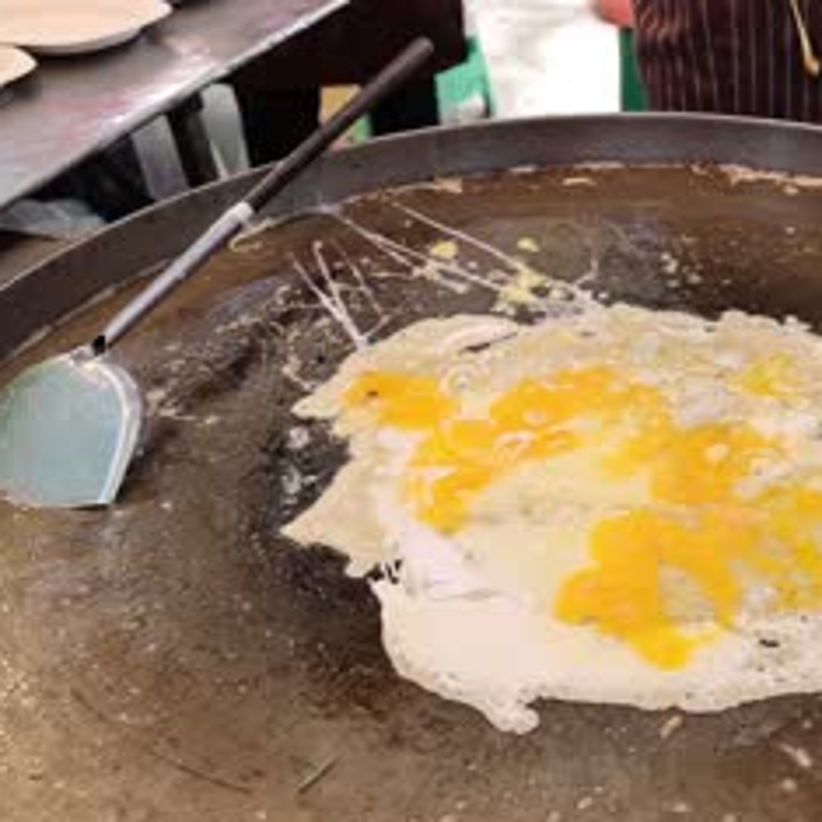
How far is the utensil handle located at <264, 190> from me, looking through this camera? About 1.37m
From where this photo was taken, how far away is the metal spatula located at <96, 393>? About 1.24m
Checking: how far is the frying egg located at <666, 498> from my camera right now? About 1.20m
